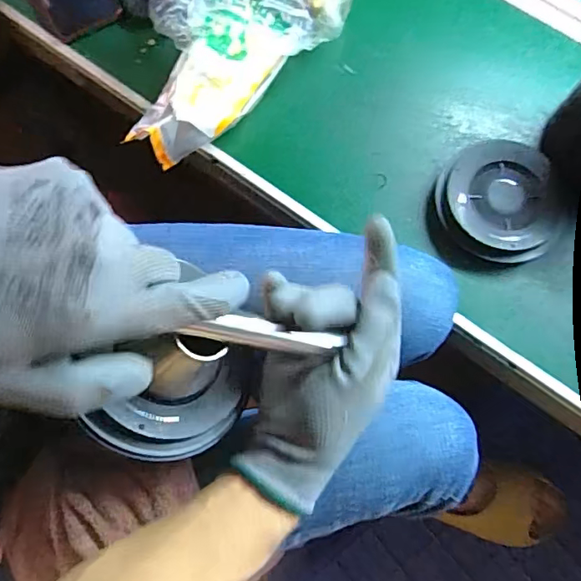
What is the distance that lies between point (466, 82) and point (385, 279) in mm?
339

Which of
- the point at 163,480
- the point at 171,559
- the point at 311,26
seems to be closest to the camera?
the point at 171,559

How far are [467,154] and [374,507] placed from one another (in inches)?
13.44

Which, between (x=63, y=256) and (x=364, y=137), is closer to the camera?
(x=63, y=256)

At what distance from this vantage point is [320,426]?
30.3 cm

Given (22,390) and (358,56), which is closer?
(22,390)

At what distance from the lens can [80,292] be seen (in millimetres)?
202

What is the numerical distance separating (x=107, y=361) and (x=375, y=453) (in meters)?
0.20

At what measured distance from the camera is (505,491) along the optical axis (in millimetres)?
746

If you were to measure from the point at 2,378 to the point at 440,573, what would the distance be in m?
0.79

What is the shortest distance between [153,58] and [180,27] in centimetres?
10.5

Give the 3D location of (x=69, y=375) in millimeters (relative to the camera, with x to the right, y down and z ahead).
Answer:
(-91, 35, 216)

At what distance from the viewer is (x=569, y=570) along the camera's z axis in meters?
0.78

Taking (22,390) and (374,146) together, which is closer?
(22,390)

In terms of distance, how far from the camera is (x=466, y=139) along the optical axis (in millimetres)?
539

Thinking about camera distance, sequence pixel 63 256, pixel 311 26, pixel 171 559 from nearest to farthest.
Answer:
pixel 63 256 < pixel 171 559 < pixel 311 26

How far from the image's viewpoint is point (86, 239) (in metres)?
0.21

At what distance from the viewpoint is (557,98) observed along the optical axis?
553 millimetres

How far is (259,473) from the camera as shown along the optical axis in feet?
1.01

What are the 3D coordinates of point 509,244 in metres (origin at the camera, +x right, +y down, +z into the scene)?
(0.200, -0.042, 0.479)

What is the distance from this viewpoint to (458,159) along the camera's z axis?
507 mm

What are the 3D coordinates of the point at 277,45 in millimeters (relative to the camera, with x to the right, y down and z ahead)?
(-12, -236, 506)

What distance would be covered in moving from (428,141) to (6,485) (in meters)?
0.48
